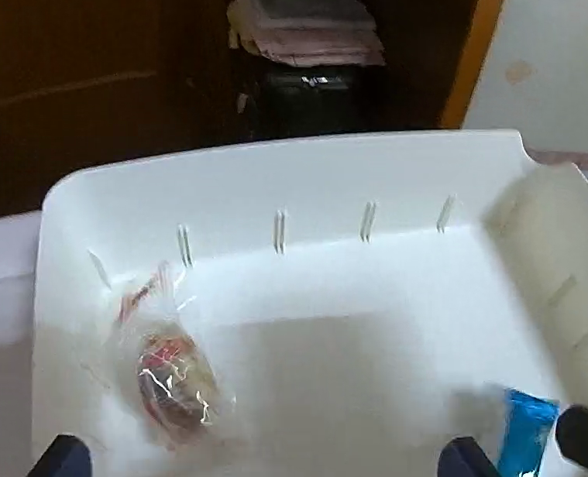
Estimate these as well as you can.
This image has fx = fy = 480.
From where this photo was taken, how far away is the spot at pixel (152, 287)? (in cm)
28.1
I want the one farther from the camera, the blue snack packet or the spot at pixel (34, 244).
spot at pixel (34, 244)
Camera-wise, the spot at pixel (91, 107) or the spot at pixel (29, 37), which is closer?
spot at pixel (29, 37)
